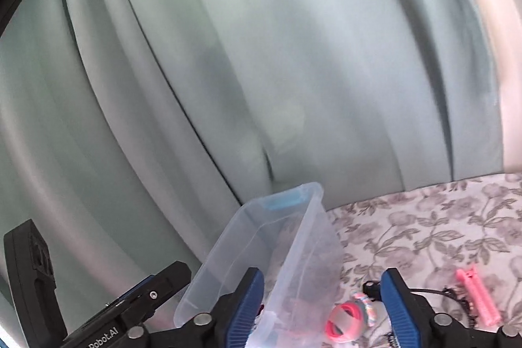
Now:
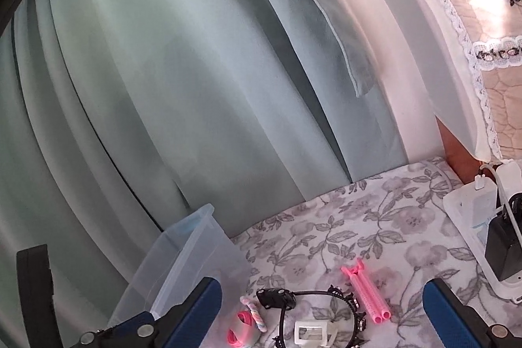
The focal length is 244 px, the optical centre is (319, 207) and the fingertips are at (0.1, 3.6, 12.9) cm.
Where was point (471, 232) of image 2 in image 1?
out of view
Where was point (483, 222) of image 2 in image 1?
out of view
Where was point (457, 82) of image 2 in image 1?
out of view
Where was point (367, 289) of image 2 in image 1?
[481, 294]
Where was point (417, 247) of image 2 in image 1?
[519, 259]
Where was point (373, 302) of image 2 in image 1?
[488, 307]
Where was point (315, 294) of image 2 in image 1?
[425, 292]
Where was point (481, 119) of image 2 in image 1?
out of view
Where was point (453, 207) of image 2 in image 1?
out of view
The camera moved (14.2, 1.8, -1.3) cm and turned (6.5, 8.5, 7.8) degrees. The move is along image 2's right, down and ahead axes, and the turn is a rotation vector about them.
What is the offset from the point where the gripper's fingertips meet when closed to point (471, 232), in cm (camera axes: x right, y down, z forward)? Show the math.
Same point in image 1: out of view, so can't triangulate
Estimated depth ≈ 26.7 cm
Right of the camera ≈ 19.3 cm
Down from the camera ≈ 3.1 cm
From the fingertips = (right, down, depth) - fingertips = (19.3, 3.1, 26.7) - (0.1, 3.6, 12.9) = (19.2, -0.5, 13.8) cm
Is that point where the fingertips would close? no
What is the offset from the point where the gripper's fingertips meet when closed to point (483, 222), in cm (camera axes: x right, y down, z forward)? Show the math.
Same point in image 1: out of view, so can't triangulate
Estimated depth ≈ 26.2 cm
Right of the camera ≈ 21.1 cm
Down from the camera ≈ 2.0 cm
From the fingertips = (right, down, depth) - fingertips = (21.1, 2.0, 26.2) - (0.1, 3.6, 12.9) = (21.0, -1.6, 13.3) cm
Is that point where the fingertips would close? no
